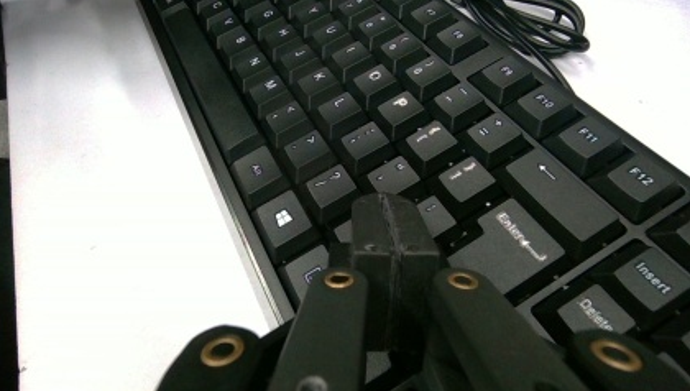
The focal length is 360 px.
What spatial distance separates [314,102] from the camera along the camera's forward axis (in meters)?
0.15

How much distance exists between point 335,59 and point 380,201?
87mm

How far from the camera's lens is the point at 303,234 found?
117 millimetres

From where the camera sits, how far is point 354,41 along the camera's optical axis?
0.521ft

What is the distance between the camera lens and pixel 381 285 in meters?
0.07

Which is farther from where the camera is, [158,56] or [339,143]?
[158,56]

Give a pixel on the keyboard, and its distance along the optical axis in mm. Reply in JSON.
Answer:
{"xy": [367, 89], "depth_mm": 142}

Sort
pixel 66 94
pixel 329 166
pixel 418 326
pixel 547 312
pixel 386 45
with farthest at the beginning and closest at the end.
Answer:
pixel 66 94, pixel 386 45, pixel 329 166, pixel 547 312, pixel 418 326

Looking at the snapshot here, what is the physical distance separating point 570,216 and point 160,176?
16.2 cm

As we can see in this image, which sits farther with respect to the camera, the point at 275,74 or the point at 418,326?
the point at 275,74

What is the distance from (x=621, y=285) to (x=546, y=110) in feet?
0.20

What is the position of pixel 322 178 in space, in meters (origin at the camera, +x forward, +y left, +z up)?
(0.125, 0.008, 0.006)

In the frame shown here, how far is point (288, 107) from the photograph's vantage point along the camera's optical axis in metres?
0.14

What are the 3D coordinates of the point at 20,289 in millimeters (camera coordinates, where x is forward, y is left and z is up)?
(143, 130, -38)

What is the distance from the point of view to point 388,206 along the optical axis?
3.50 inches

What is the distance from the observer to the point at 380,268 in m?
0.07

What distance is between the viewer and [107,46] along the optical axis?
0.720 ft
